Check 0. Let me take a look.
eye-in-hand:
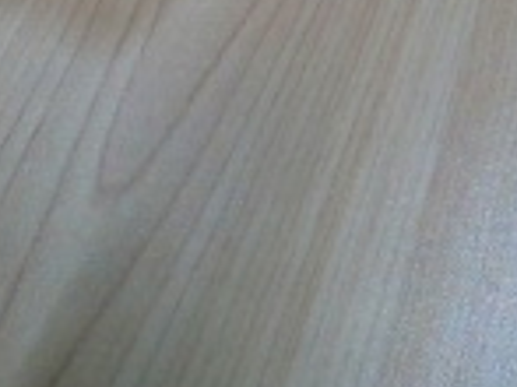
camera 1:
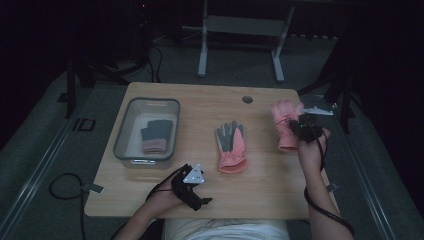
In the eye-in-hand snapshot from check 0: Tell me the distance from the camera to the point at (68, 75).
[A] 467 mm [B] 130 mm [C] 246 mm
B

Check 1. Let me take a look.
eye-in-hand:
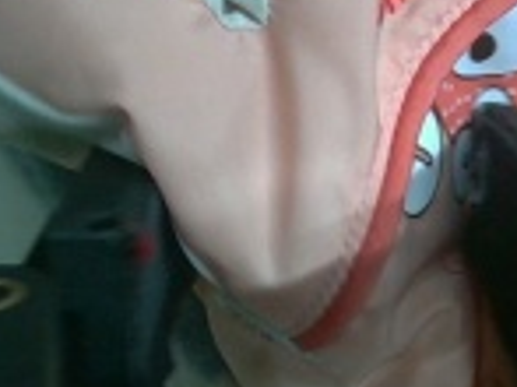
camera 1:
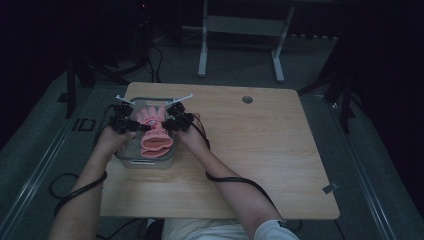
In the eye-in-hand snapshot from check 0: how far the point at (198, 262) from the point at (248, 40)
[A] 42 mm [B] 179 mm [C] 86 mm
A

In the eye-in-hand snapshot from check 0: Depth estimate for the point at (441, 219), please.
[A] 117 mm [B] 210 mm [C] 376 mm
A

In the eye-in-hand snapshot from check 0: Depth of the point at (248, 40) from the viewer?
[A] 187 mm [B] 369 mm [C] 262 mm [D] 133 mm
D

